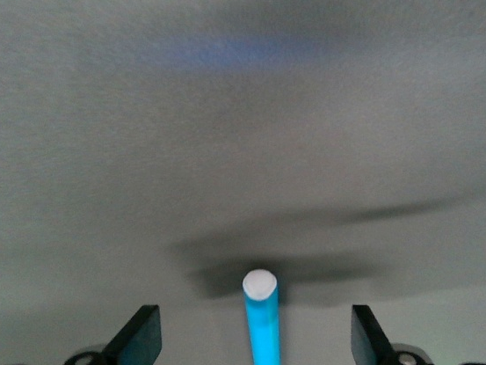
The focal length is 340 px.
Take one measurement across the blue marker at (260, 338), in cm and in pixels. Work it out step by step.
Actual size ≈ 1.3 cm
Edges: (250, 340), (278, 337)
Size in pixels = √((278 - 250)² + (340 - 337)²) = 28 px
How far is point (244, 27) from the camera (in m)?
0.09
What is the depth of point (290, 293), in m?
0.16
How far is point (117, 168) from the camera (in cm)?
11.7
